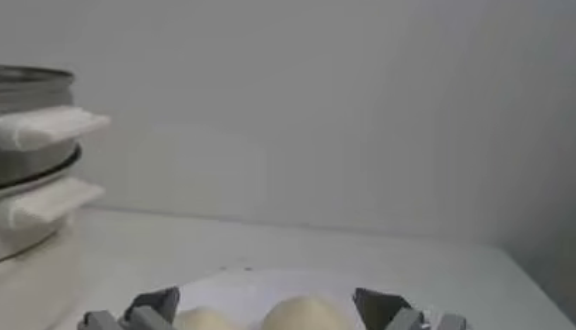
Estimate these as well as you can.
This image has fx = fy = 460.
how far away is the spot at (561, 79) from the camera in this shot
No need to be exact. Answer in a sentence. Looking through the camera, the spot at (561, 79) is about 598 mm away.
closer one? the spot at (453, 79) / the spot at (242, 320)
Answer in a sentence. Between the spot at (453, 79) and the spot at (242, 320), the one closer to the camera is the spot at (242, 320).
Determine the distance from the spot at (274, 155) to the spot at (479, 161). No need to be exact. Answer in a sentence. Taking depth into account, the spot at (274, 155) and the spot at (479, 161) are 273 mm apart.
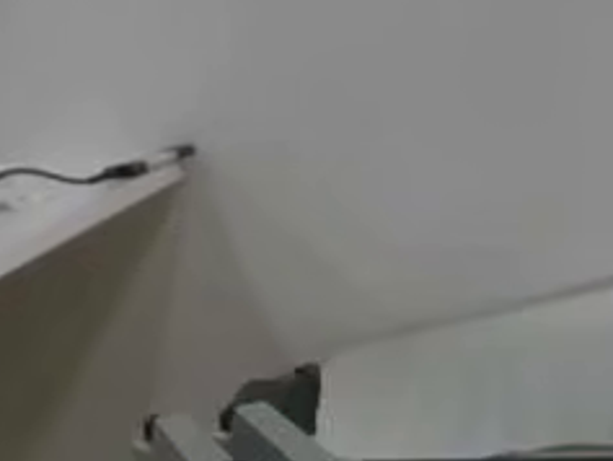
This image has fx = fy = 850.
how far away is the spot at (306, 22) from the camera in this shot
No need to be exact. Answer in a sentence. Looking through the camera, the spot at (306, 22) is about 753 mm away.
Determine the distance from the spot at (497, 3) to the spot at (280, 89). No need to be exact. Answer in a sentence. Taking depth into account, the spot at (497, 3) and the spot at (280, 89) are 210 mm apart.
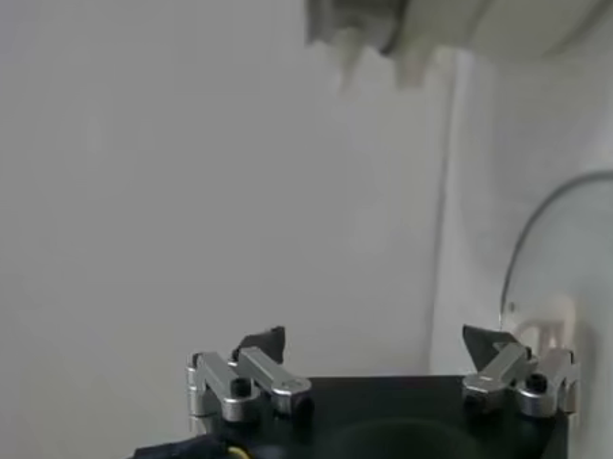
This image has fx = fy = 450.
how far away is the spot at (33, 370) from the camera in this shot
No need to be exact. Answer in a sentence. Looking through the camera, the spot at (33, 370) is about 751 mm away.
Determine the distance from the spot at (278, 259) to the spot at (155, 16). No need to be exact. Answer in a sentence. Taking depth into account, the spot at (278, 259) and the spot at (155, 16) are 393 mm apart.
